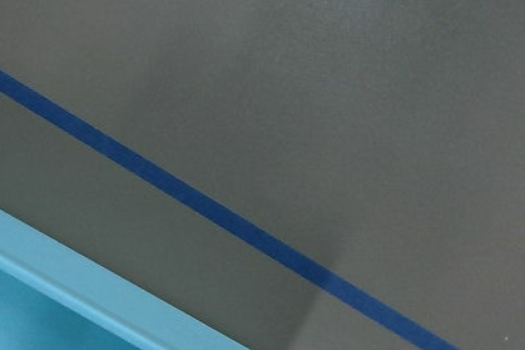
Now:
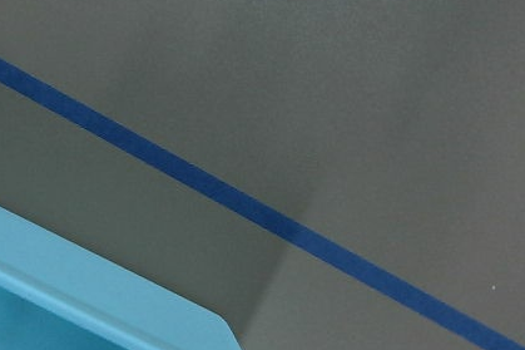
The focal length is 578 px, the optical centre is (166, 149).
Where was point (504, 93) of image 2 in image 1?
[517, 162]
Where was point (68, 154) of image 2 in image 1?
[124, 199]
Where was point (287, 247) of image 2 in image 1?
[319, 293]
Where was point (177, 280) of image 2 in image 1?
[217, 318]
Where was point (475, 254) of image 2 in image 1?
[490, 306]
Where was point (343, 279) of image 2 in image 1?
[369, 324]
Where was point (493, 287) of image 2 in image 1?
[505, 338]
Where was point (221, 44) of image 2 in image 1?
[265, 107]
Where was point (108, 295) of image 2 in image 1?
[167, 329]
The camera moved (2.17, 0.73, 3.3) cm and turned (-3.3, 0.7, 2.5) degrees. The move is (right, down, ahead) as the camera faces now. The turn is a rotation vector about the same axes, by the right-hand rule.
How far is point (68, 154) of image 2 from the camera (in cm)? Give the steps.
Match in image 1: (124, 199)
Lens distortion: small
Corrected for the turn = (124, 199) rotated by (3.3, -0.7, -2.5) degrees = (119, 168)
Disparity in x = 119 - 68 = 51 px
Pixels from centre = 119 - 166 = -47 px
Depth = (focal length · move right - pixels from centre · move ahead) / disparity = (578 · 2.17 - (-47) · 3.3) / 51 = (1254.26 - (-155.1)) / 51 = 1409.36 / 51 = 27.6 cm
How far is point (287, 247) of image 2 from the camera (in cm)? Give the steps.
Match in image 1: (319, 293)
Lens distortion: small
Corrected for the turn = (319, 293) rotated by (3.3, -0.7, -2.5) degrees = (315, 251)
Disparity in x = 315 - 287 = 28 px
Pixels from centre = 315 - 166 = 149 px
Depth = (focal length · move right - pixels from centre · move ahead) / disparity = (578 · 2.17 - 149 · 3.3) / 28 = (1254.26 - 491.7) / 28 = 762.56 / 28 = 27.2 cm
